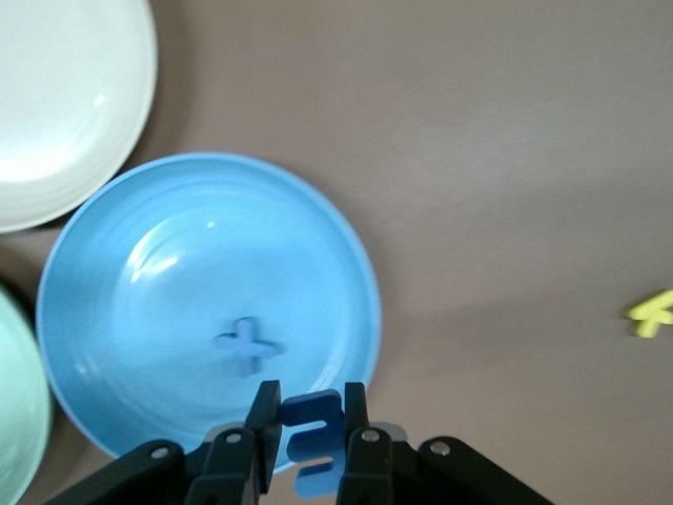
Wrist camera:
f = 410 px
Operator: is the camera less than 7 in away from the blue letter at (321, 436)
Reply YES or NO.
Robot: YES.
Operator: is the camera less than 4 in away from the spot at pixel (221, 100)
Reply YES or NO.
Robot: NO.
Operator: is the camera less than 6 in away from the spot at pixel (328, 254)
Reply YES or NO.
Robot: NO.
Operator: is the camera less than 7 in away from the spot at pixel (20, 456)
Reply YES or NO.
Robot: NO.
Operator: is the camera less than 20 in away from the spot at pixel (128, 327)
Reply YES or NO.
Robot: YES.
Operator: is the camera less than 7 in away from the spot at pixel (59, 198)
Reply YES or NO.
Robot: NO.
